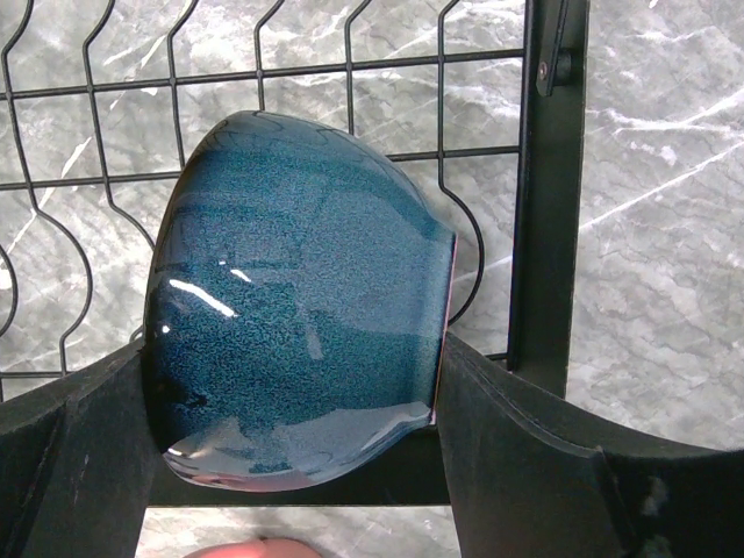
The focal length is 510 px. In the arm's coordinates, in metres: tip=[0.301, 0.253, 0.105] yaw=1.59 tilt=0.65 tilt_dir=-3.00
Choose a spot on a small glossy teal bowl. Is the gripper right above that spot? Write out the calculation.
Small glossy teal bowl: at (297, 305)
Where the gripper would land: (302, 339)
Error right in the picture ≈ 0.003 m
Error up in the picture ≈ 0.020 m
Picture right, in the arm's axes = (cos(yaw), sin(yaw)) = (cos(1.59), sin(1.59)) = (-0.019, 1.000)
Picture up, in the arm's axes = (-sin(yaw), cos(yaw)) = (-1.000, -0.019)
Move = error right × picture right + error up × picture up = 0.003 × (-0.019, 1.000) + 0.020 × (-1.000, -0.019) = (-0.020, 0.003) m
Goal = tip + move = (0.301, 0.253) + (-0.020, 0.003) = (0.281, 0.256) m
Distance to move = √((-0.020)² + 0.003²) = 0.02022 m
Lined up (within 0.02 m)? 0.02022 ≥ 0.02, so no
